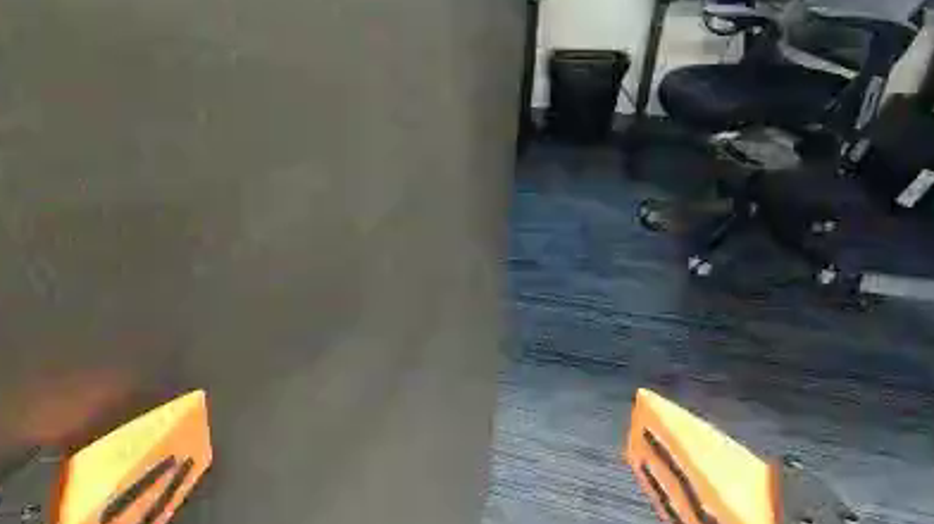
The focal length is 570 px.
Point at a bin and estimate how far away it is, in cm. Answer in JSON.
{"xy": [587, 96], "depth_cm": 267.6}
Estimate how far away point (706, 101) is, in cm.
162.9
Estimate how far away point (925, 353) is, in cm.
143.9
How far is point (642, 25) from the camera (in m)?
2.65
